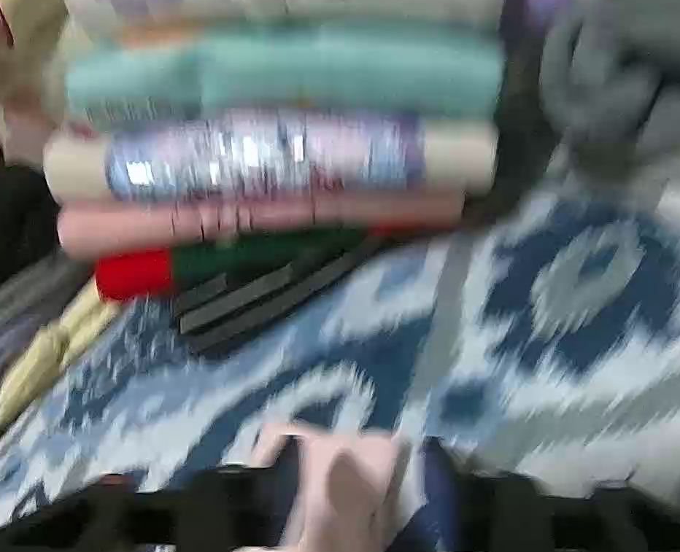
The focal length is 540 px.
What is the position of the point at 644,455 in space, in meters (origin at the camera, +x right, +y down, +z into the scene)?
(0.092, 0.053, 0.138)

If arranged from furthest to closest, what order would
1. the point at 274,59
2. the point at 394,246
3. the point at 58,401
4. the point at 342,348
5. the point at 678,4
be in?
the point at 58,401, the point at 394,246, the point at 342,348, the point at 274,59, the point at 678,4

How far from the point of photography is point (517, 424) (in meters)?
0.169

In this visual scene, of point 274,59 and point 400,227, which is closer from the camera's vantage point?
point 274,59

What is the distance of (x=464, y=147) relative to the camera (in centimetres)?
20.2

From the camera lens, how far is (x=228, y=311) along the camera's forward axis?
259mm

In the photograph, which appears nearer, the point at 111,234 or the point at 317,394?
the point at 317,394

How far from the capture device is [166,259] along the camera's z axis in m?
0.258

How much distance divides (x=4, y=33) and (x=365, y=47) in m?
0.575

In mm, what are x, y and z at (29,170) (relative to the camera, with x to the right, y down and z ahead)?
(-217, -77, 332)

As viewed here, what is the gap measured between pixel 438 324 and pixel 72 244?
0.609 ft

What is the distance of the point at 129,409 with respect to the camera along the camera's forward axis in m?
0.274

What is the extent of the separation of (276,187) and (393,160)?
0.163 feet

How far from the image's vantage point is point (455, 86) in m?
0.192

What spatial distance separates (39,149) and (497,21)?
0.751 metres

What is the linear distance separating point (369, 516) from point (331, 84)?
0.508 ft

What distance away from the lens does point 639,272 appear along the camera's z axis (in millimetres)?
187

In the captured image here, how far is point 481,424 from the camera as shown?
0.574 ft

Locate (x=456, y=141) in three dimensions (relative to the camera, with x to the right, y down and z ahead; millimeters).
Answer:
(44, -52, 202)

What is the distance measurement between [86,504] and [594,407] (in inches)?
5.87

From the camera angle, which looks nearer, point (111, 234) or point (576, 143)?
point (576, 143)

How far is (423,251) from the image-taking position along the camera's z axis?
260 mm

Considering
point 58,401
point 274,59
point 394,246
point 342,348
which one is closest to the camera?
point 274,59
